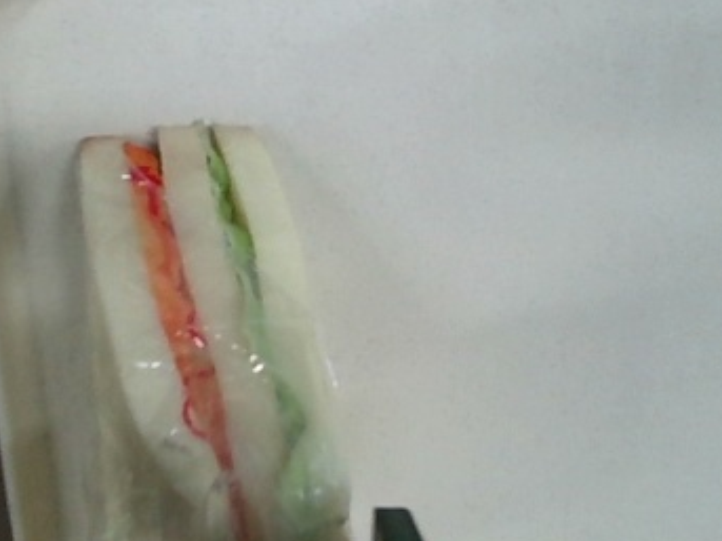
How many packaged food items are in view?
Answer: There is one packaged food item.
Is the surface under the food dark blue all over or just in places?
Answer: Neither, it's off-white
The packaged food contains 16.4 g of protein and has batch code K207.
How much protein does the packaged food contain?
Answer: 16.4 g
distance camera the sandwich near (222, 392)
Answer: about 16.8 centimetres
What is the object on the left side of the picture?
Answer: A wrapped sandwich
